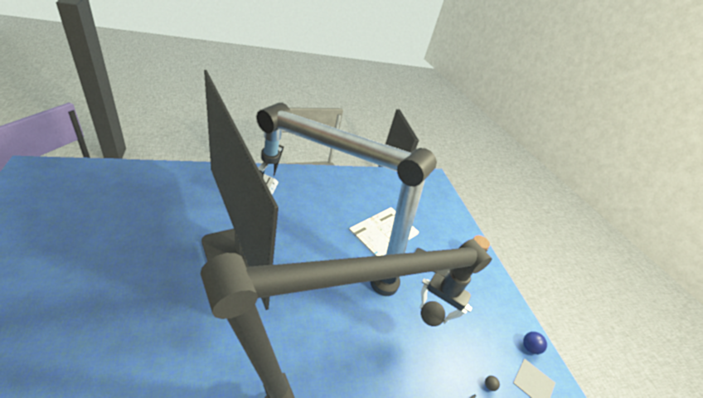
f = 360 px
Relative to the camera, is the monitor at (238, 191) nearer than point (102, 187)? True or false?
True.

Say the depth of the ball at (433, 313). I need it in cm. Leave out the unit.
92.8

Estimate the distance from the camera to point (368, 227). I need it in cm. Leave out the unit.
134.2

How far from the camera would you say point (211, 282) is, in cm? Leave out the unit.
40.5

What's the depth to point (123, 266), in cm? Leave out the unit.
103.2

